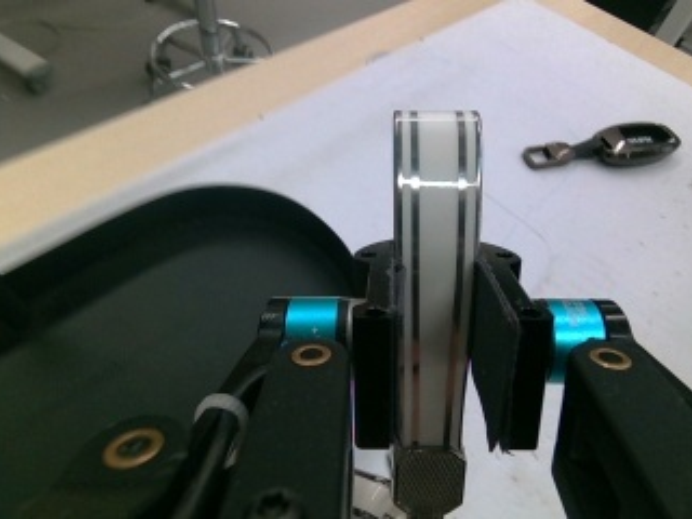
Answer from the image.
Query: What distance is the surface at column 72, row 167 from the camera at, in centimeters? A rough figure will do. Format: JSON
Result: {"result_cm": 35}
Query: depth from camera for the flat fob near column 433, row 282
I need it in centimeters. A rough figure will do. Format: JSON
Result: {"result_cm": 9}
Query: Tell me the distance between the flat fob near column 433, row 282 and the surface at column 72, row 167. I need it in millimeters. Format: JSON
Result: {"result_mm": 338}
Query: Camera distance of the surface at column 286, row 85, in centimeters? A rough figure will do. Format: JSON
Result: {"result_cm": 43}
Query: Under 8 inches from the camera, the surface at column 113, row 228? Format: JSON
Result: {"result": false}
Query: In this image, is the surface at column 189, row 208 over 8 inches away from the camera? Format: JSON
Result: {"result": true}
